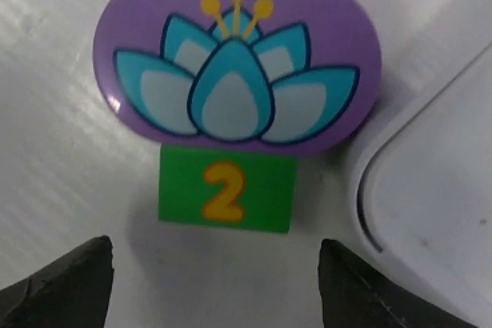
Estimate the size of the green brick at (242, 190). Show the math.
Real size ≈ 3.1 cm
Opposite edges: (159, 183), (292, 195)
Size in the image = √((292 − 159)² + (195 − 183)²) = 134 px
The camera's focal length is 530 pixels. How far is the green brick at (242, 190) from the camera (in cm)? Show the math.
Depth = focal length × real size / size in the image = 530 × 3.1 / 134 = 12.3 cm
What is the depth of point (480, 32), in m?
0.131
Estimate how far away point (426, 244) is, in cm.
14.8
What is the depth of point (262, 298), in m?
0.164
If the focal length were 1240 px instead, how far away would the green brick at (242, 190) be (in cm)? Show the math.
Depth = focal length × real size / size in the image = 1240 × 3.1 / 134 = 28.7 cm
